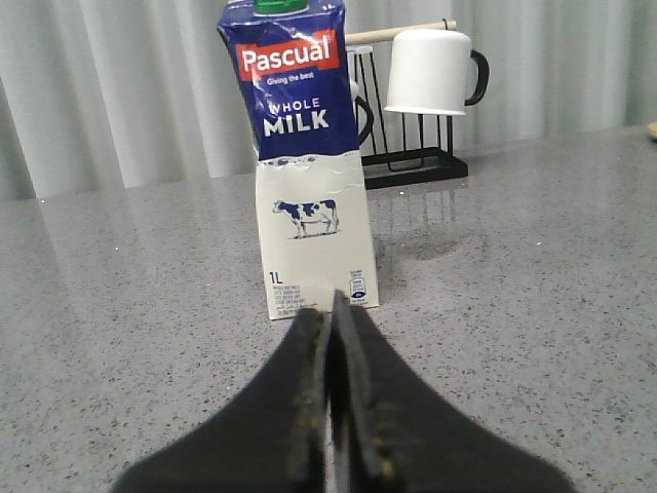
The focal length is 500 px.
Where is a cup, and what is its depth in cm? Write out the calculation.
Pixel: (429, 61)
Edges: (434, 113), (443, 30)
Apparent span = sqrt((443 - 434)**2 + (113 - 30)**2) = 83 px
Physical span ~ 8.6 cm
Distance from the camera = focal length * physical span / apparent span = 500 * 8.6 / 83 = 51.8 cm
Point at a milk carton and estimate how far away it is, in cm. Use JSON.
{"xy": [285, 43], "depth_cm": 27.6}
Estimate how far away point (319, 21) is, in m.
0.274
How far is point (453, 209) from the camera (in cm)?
51.4
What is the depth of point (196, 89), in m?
0.732
